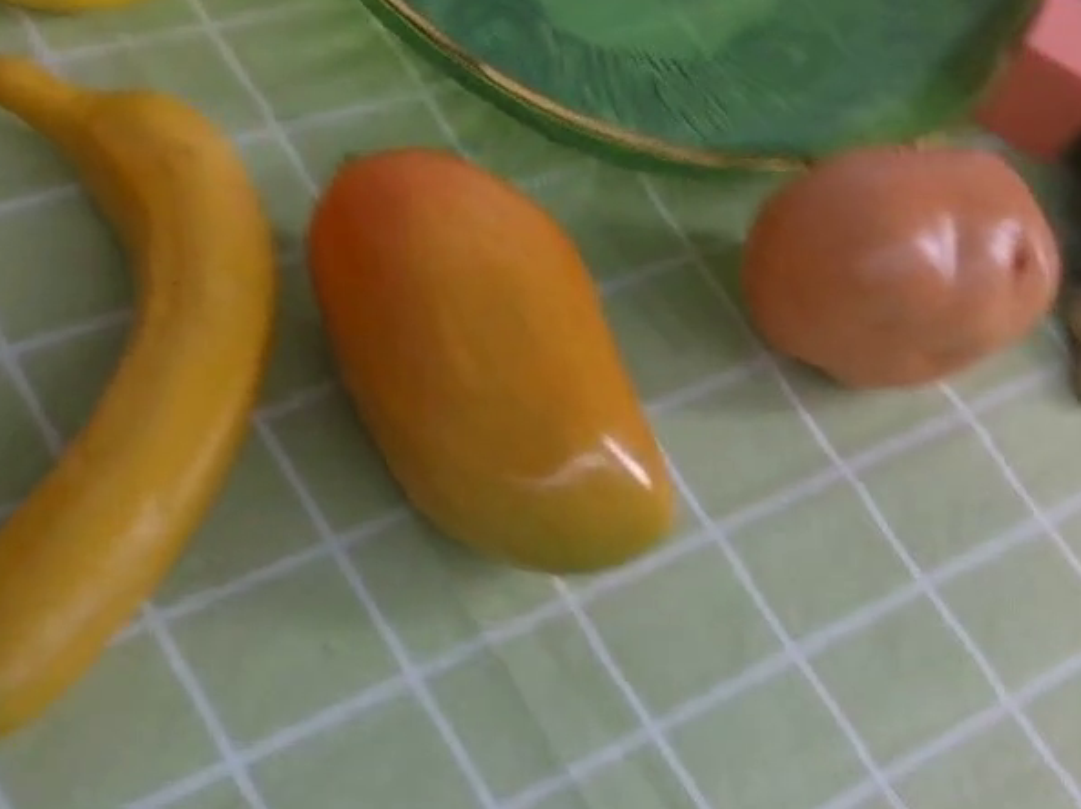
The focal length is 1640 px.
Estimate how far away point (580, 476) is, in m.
0.372
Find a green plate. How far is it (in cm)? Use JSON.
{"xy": [706, 31], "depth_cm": 52.9}
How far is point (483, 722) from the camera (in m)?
0.398
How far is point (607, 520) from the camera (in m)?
0.377
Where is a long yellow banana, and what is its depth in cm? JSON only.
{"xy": [90, 542], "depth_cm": 35.1}
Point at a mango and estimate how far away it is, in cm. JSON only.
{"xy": [454, 286], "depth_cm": 38.0}
